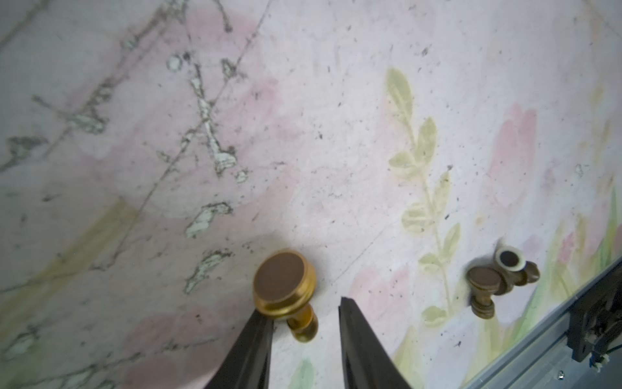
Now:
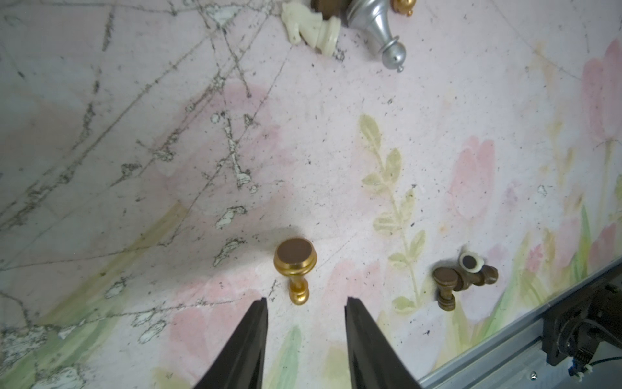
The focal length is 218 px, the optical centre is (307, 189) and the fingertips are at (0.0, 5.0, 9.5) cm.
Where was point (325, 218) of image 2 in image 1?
[342, 215]
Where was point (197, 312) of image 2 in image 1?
[165, 362]
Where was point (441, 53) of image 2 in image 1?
out of view
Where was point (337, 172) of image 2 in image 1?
[357, 150]
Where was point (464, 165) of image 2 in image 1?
[505, 140]
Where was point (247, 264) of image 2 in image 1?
[237, 286]
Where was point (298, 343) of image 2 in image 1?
[309, 380]
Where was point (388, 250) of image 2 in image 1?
[418, 251]
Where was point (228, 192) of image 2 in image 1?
[202, 182]
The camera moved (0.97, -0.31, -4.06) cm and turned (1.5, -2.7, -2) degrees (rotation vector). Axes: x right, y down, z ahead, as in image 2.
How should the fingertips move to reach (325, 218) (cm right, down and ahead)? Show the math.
Same point in image 1: (342, 215)
Lens distortion: small
Without the rotation = (342, 215) rotated by (-1.5, 2.7, 2) degrees = (352, 222)
Disparity in x = 352 - 325 = 27 px
Pixels from centre = 352 - 307 = 45 px
Depth = (focal length * move right - pixels from centre * move ahead) / disparity = (218 * 0.97 - 45 * (-4.06)) / 27 = (211.46 - (-182.7)) / 27 = 394.16 / 27 = 14.6 cm
Right of the camera = (x - centre x) * depth / focal length = (325 - 307) * 14.6 / 218 = 1.2 cm
Down from the camera = (y - centre y) * depth / focal length = (218 - 189) * 14.6 / 218 = 1.9 cm
Offset = (right, down, depth) - fingertips = (1.2, 1.9, 14.6) - (0.0, 5.0, 9.5) = (1.2, -3.1, 5.1) cm
Between the fingers? no
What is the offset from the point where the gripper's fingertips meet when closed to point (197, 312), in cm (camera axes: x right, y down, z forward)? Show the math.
Same point in image 1: (165, 362)
Lens distortion: small
Without the rotation = (165, 362) rotated by (-1.5, 2.7, 2) degrees = (171, 361)
Disparity in y = 361 - 312 = 49 px
Pixels from centre = 361 - 189 = 172 px
Depth = (focal length * move down - pixels from centre * move ahead) / disparity = (218 * (-0.31) - 172 * (-4.06)) / 49 = (-67.58 - (-698.32)) / 49 = 630.74 / 49 = 12.9 cm
Right of the camera ≈ -6.5 cm
Down from the camera ≈ 6.8 cm
Offset = (right, down, depth) - fingertips = (-6.5, 6.8, 12.9) - (0.0, 5.0, 9.5) = (-6.5, 1.8, 3.4) cm
Between the fingers? no
